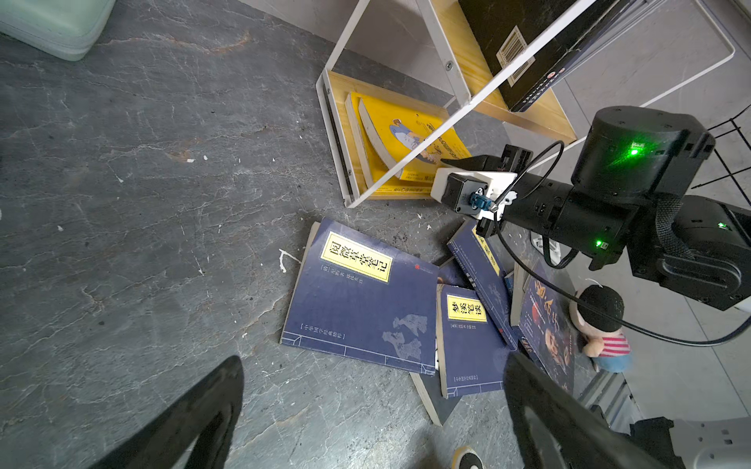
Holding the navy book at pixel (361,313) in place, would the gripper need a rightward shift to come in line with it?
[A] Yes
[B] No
[B]
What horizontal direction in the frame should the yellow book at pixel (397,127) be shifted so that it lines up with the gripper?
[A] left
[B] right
[A]
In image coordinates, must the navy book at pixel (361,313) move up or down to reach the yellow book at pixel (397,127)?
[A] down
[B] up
[B]
